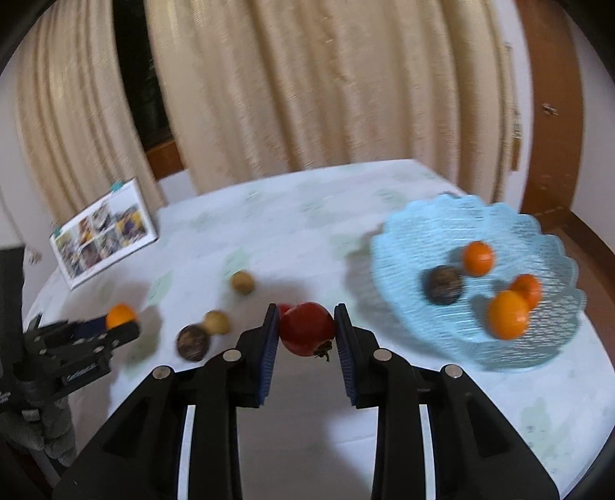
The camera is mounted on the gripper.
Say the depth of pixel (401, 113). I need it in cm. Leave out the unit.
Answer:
63.0
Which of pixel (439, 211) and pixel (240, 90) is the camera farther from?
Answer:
pixel (240, 90)
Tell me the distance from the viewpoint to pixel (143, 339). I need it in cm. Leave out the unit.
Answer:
22.3
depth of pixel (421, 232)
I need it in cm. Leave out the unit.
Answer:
23.6
